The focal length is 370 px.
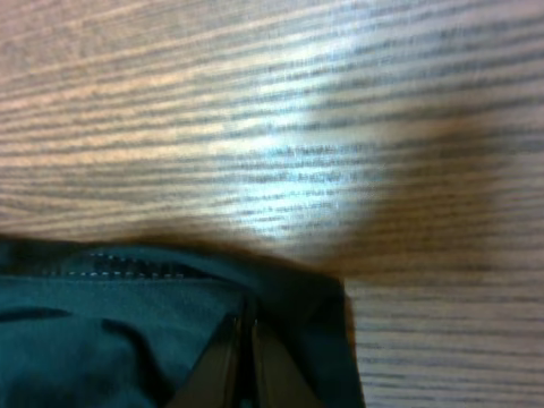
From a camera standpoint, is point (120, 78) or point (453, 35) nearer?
point (453, 35)

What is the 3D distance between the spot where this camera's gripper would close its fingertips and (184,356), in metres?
0.045

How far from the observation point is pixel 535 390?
10.3 cm

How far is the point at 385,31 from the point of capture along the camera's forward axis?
96mm

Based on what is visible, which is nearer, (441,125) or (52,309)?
(441,125)

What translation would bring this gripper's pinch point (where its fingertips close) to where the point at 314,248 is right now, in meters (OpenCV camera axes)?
(0.020, -0.021, 0.016)

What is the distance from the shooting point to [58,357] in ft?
0.462

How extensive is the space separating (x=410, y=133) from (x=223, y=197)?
0.184ft

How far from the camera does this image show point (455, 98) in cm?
9.5

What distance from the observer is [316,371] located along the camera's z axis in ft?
0.377

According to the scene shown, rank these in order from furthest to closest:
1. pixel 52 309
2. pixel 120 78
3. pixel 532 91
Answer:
pixel 52 309
pixel 120 78
pixel 532 91

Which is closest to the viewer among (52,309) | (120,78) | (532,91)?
(532,91)

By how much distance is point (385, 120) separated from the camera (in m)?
0.100

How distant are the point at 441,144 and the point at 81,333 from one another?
13.9cm

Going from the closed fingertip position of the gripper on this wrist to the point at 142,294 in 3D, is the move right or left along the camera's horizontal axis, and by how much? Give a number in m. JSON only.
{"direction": "left", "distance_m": 0.038}

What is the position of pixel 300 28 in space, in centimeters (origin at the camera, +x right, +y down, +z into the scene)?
(0.8, -4.8, 10.1)

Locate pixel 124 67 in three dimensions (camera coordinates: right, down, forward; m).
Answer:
(-0.048, -0.044, 0.115)

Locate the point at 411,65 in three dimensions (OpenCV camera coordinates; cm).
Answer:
(3.6, -3.6, 9.6)

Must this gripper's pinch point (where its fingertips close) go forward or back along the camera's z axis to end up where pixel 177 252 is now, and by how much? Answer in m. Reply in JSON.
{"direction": "forward", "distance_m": 0.025}

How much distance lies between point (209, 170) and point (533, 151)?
86 millimetres

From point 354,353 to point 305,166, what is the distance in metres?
0.058

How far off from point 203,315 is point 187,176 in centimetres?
4.6

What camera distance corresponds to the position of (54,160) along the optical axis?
128mm

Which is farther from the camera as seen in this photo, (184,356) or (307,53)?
(184,356)

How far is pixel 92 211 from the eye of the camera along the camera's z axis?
0.127 metres

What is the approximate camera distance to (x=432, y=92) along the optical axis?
96 millimetres
